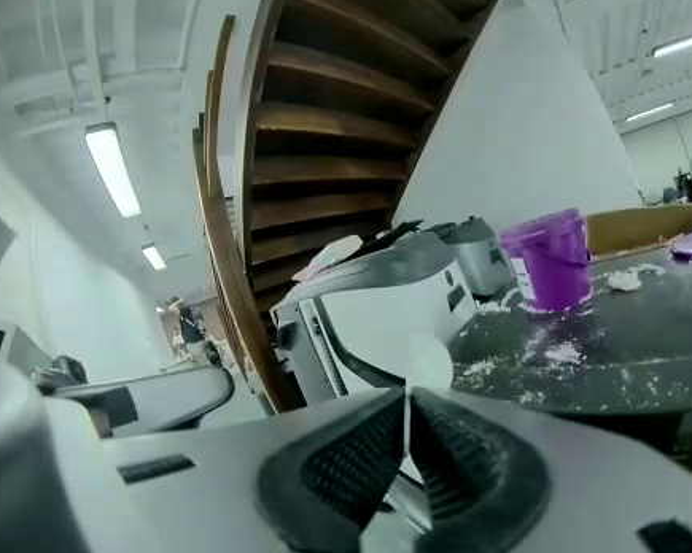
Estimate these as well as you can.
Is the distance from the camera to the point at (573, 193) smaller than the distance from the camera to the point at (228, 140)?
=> Yes
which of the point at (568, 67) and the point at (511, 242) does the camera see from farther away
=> The point at (568, 67)
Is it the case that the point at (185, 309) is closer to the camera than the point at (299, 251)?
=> No
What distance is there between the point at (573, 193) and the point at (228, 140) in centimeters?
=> About 220.9 centimetres
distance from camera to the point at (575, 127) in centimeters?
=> About 84.7 centimetres
